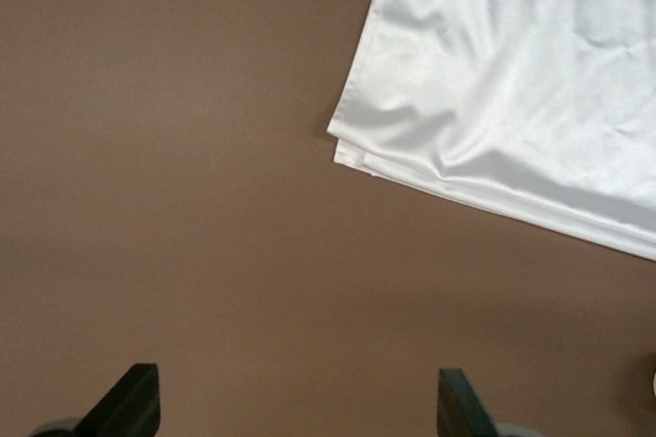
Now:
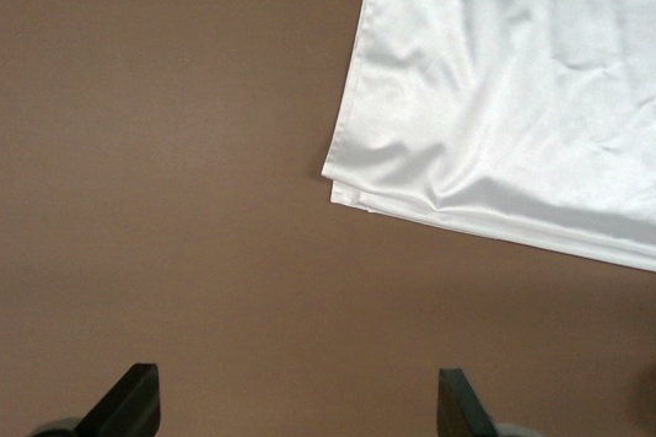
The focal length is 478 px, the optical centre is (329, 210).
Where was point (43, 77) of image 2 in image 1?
[45, 6]
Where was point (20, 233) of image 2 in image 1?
[9, 168]
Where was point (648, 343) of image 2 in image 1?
[641, 332]
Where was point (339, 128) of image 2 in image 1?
[349, 85]
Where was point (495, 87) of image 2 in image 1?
[513, 58]
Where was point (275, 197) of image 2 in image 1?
[277, 151]
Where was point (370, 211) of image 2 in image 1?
[373, 175]
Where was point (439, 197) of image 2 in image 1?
[445, 165]
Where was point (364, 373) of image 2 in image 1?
[352, 340]
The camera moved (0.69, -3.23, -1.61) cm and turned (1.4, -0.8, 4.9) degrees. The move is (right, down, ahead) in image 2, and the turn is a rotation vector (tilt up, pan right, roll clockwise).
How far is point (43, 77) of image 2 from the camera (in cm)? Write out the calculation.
In image 1: (45, 6)
Lens distortion: small
Corrected for the turn = (45, 6) rotated by (-1.4, 0.8, -4.9) degrees = (41, 45)
Shift in y = 45 - 77 = -32 px
Pixels from centre = 45 - 210 = -165 px
Depth = (focal length * move down - pixels from centre * move ahead) / shift = (478 * (-3.23) - (-165) * (-1.61)) / (-32) = (-1543.94 - 265.65) / (-32) = -1809.59 / (-32) = 56.5 cm
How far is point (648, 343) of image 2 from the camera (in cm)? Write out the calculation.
In image 1: (641, 332)
Lens distortion: small
Corrected for the turn = (641, 332) rotated by (-1.4, 0.8, -4.9) degrees = (662, 318)
Shift in y = 318 - 343 = -25 px
Pixels from centre = 318 - 210 = 108 px
Depth = (focal length * move down - pixels from centre * move ahead) / shift = (478 * (-3.23) - 108 * (-1.61)) / (-25) = (-1543.94 - (-173.88)) / (-25) = -1370.06 / (-25) = 54.8 cm
